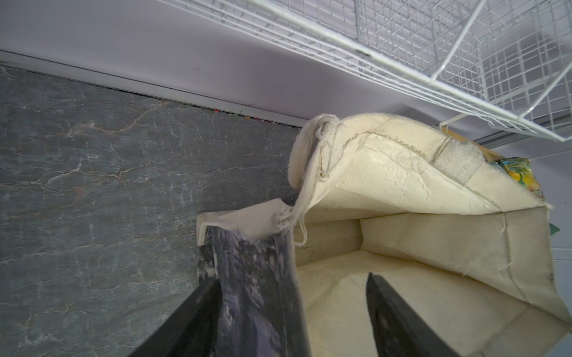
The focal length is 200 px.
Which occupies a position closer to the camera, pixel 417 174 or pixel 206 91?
pixel 417 174

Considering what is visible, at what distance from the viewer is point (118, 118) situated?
316 mm

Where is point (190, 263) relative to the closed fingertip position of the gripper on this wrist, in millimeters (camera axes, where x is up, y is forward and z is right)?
(-75, 213, -151)

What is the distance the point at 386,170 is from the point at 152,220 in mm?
327

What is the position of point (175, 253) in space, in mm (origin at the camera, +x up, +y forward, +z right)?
(-109, 303, -172)

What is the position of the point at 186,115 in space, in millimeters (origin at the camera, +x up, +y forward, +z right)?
(100, 358, -184)

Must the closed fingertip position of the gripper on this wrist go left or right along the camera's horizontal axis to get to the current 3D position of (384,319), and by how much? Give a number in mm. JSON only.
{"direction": "right", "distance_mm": 38}

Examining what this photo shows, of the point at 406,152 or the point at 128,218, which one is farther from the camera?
the point at 128,218

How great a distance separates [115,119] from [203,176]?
15.3 centimetres

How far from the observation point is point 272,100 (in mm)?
412

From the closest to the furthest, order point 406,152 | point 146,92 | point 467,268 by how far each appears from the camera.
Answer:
1. point 406,152
2. point 467,268
3. point 146,92

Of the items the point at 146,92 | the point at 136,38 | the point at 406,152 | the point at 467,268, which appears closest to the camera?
the point at 406,152

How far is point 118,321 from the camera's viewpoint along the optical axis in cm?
26.1

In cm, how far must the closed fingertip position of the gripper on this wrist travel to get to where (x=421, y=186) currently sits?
20.1

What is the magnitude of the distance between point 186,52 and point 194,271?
31.0 cm

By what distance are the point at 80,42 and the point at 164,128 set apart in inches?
5.48

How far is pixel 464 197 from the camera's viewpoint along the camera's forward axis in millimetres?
219

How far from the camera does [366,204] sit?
285 mm

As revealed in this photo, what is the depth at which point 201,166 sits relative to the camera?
34.8 centimetres

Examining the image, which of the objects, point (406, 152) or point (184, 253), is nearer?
point (406, 152)

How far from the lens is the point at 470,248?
0.816ft

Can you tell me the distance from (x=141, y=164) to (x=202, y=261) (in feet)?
0.554

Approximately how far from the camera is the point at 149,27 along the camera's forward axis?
26.4 centimetres

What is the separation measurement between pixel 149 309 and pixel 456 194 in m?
0.409

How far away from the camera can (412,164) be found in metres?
0.204

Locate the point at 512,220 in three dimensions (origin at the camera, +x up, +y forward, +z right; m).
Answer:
(-0.046, 0.218, 0.242)

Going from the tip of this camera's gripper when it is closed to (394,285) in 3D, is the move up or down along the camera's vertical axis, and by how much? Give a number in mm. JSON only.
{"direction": "down", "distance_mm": 75}
